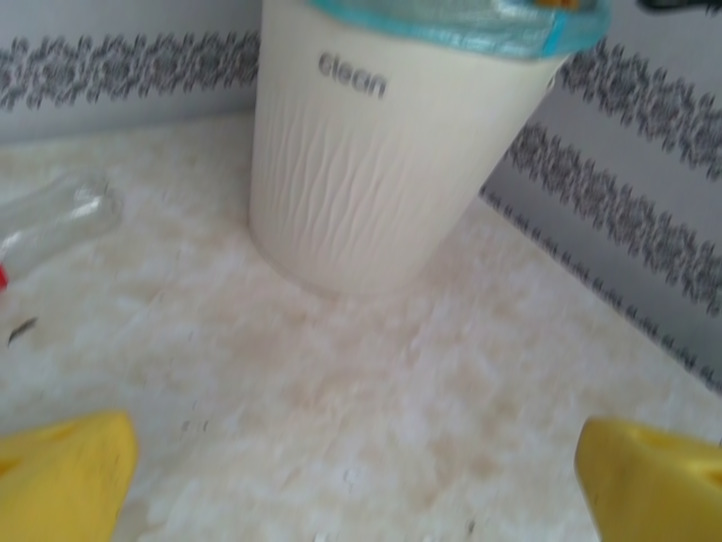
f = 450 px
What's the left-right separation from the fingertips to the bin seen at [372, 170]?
Right by 0.5 in
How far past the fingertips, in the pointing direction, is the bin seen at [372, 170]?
11.2 in
